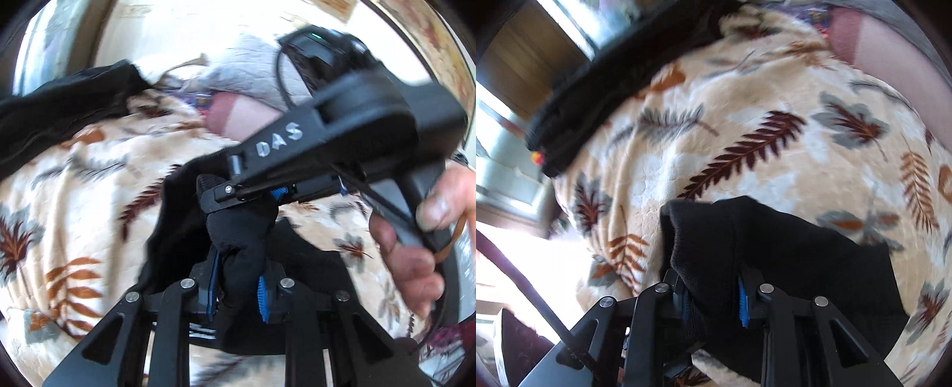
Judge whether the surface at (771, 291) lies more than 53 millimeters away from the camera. yes
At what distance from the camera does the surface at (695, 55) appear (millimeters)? roughly 337 millimeters
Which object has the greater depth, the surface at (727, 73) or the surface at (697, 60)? the surface at (697, 60)
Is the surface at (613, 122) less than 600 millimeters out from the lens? yes
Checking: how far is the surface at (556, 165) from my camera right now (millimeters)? roughly 320 millimeters
